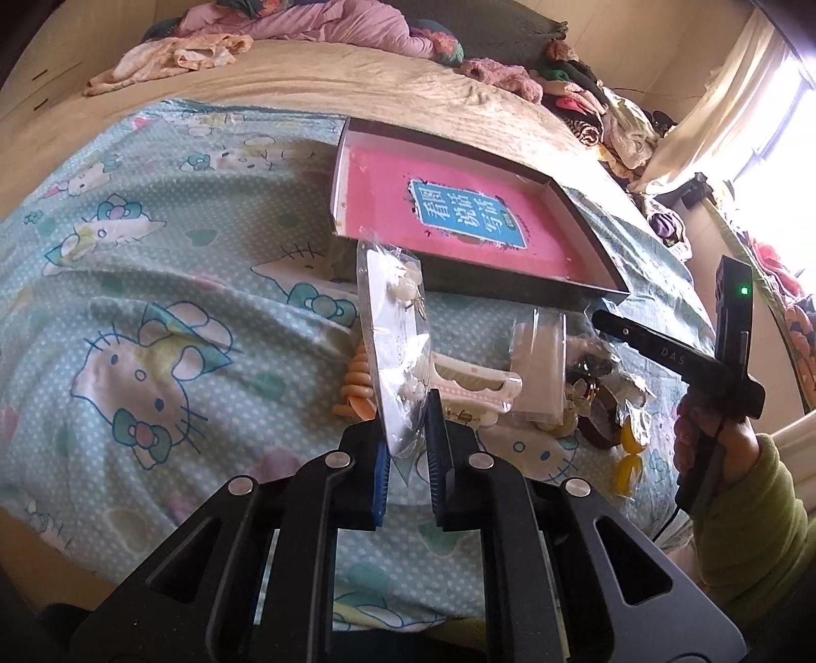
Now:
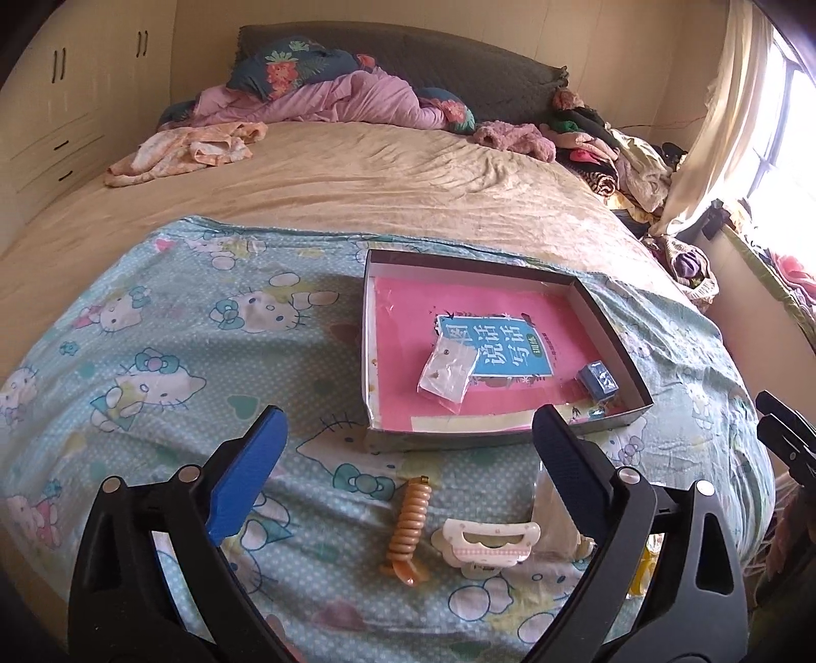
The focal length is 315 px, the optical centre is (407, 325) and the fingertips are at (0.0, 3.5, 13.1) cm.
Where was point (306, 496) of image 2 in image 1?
[254, 309]
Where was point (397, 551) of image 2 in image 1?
[355, 382]
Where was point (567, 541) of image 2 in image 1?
[552, 402]
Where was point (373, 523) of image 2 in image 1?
[328, 348]
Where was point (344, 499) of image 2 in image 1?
[297, 315]
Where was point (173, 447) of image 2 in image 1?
[119, 271]
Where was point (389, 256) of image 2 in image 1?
[367, 126]
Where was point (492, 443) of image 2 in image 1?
[463, 288]
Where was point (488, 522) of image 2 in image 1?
[462, 361]
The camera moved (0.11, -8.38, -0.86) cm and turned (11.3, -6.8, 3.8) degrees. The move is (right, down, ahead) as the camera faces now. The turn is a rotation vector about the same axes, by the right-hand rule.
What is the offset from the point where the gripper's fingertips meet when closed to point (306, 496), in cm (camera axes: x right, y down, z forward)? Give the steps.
In image 1: (254, 309)
Lens distortion: too large to triangulate
Depth ~ 17.8 cm
Right of the camera ~ -6.6 cm
Down from the camera ~ 11.4 cm
Offset = (right, down, depth) - fingertips = (-6.6, 11.4, 17.8) - (0.0, 3.5, 13.1) = (-6.6, 7.9, 4.7) cm
Between the fingers? no
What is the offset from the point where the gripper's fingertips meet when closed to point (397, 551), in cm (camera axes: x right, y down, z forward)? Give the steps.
In image 1: (355, 382)
Lens distortion: too large to triangulate
Depth ~ 16.6 cm
Right of the camera ~ -0.6 cm
Down from the camera ~ 14.7 cm
Offset = (right, down, depth) - fingertips = (-0.6, 14.7, 16.6) - (0.0, 3.5, 13.1) = (-0.6, 11.2, 3.5) cm
Between the fingers? no
